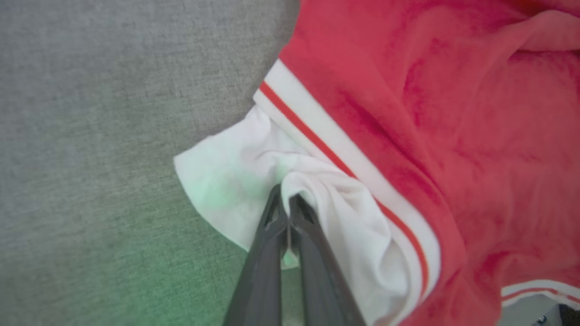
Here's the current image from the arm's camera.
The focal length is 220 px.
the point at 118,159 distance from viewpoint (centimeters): 9
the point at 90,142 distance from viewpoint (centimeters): 8
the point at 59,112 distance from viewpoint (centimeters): 8
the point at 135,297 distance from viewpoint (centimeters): 8
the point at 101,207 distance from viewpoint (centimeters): 8
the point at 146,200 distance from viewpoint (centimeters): 9
